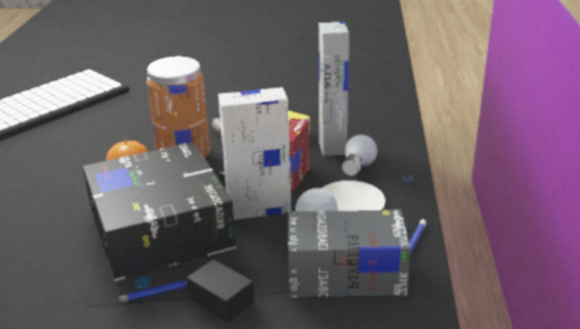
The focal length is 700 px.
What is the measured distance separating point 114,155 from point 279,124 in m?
0.272

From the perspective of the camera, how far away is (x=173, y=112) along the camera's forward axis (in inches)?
41.03

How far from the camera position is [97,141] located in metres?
1.179

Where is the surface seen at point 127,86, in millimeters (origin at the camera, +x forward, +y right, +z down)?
(1341, -311, -150)

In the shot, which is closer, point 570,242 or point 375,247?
point 375,247

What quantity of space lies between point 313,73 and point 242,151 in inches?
20.80

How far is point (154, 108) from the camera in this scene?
1.054 meters

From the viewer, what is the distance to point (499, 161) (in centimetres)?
181.7

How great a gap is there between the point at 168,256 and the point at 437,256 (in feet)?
1.113

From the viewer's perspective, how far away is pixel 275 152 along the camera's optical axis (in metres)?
0.928

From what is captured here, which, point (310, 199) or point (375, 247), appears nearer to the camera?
point (375, 247)

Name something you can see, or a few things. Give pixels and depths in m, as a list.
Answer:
- keyboard [33, 108]: 1.258 m
- box [220, 291]: 0.790 m
- pencil [153, 291]: 0.833 m

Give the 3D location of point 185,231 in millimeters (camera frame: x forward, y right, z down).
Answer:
(868, -130, 82)

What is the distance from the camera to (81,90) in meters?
1.323

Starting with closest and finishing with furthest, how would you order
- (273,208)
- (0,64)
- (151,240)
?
(151,240) < (273,208) < (0,64)

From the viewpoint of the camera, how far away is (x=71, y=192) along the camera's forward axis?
3.417 ft

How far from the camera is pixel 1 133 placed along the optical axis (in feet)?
3.884

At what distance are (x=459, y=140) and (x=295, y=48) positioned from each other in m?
1.101
